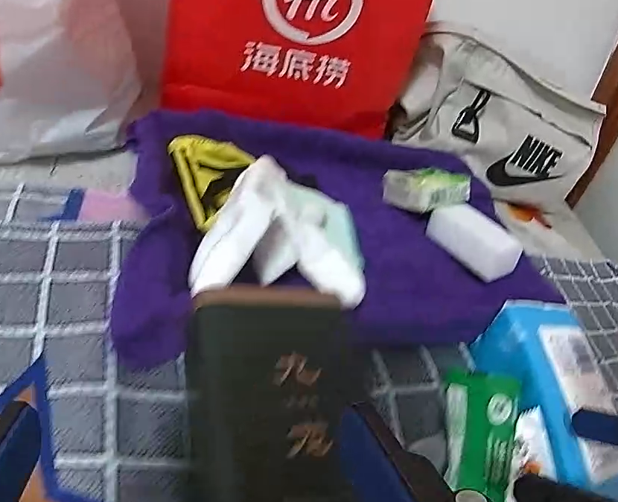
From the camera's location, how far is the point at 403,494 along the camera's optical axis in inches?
3.14

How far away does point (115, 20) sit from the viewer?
296 mm

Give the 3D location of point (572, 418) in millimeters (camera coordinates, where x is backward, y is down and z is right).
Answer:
(-240, 96, 172)

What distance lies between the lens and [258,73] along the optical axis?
378mm

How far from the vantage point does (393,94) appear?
0.427 meters

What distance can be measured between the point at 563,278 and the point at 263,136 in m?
0.373

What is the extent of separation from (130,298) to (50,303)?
58mm

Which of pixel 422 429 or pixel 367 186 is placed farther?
pixel 367 186

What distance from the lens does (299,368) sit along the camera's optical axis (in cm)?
19.3

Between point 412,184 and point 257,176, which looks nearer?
point 257,176

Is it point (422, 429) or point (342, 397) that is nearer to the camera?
point (342, 397)

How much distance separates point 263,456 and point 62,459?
10.0 centimetres

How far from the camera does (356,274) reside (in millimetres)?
251

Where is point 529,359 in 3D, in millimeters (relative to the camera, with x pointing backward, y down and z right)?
(-268, 65, 147)

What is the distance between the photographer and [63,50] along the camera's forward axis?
24.4 centimetres

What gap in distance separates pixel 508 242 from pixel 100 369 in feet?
1.113

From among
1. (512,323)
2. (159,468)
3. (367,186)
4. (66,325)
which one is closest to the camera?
(159,468)

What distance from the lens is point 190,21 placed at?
33.3 centimetres

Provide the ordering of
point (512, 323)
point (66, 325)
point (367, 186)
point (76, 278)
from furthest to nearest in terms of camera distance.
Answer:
1. point (367, 186)
2. point (512, 323)
3. point (76, 278)
4. point (66, 325)

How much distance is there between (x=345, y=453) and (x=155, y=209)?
7.87 inches

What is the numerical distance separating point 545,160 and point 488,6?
0.208 m

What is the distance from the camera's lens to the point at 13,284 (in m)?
0.231

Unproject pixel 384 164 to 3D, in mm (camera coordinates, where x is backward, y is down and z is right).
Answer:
(-448, -85, 77)
